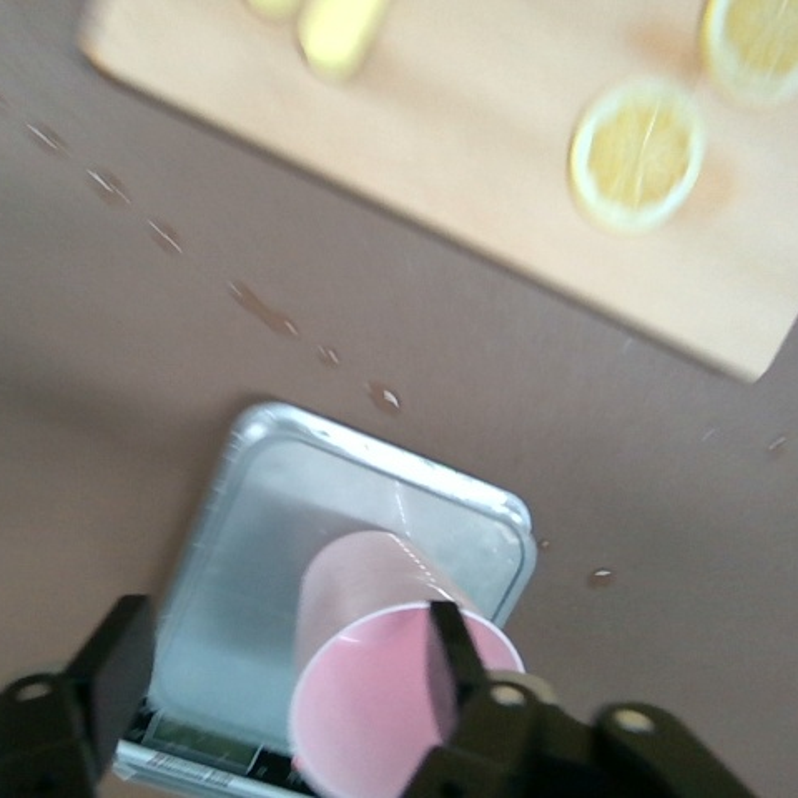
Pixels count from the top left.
Does the TCP fall short of the cup after 10 cm along its heading? (yes/no) No.
Relative to the gripper, how far over to the left or right is the cup? Right by 2.2 cm.
Teleop check: in the wrist view, should I jog up or down to line up with the cup, and how far? Down by 4.9 cm.
